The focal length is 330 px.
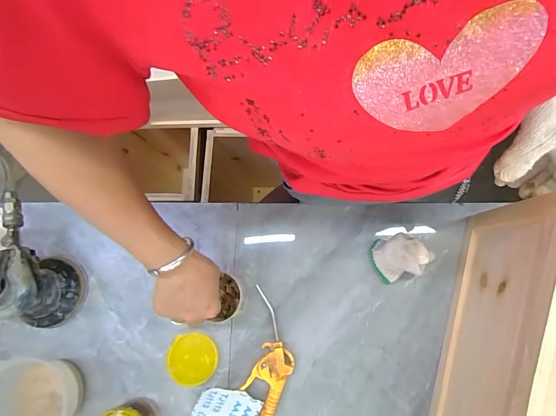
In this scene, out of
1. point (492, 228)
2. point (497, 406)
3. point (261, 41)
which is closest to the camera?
point (261, 41)

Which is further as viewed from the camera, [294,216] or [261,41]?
[294,216]

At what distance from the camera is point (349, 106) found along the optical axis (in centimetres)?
17.8

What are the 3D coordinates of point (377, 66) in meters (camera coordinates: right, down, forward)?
(0.051, -0.071, 0.162)

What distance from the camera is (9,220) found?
0.57 meters

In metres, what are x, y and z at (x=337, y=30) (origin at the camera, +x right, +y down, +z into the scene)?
(0.029, -0.083, 0.153)

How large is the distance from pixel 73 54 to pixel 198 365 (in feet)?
1.57

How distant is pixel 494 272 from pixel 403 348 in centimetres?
19.0

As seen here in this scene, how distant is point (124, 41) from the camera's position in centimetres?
21.1

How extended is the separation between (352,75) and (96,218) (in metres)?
0.31

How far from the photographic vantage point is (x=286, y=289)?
55.8cm

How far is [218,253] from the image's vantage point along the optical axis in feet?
1.94

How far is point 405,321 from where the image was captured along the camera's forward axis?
520 mm

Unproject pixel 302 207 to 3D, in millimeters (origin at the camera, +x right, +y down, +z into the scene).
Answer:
(46, -1, 582)

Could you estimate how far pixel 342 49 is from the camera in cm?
15.9

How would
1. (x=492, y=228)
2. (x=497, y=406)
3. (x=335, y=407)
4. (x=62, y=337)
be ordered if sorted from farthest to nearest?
(x=62, y=337), (x=335, y=407), (x=492, y=228), (x=497, y=406)

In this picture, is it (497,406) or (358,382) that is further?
(358,382)

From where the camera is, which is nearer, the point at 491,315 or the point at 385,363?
the point at 491,315

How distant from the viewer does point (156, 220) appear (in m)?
0.39

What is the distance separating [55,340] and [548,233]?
0.73 metres

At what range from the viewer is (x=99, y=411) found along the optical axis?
0.54 m

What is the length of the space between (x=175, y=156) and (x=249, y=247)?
0.73m

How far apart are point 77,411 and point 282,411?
31.8 centimetres
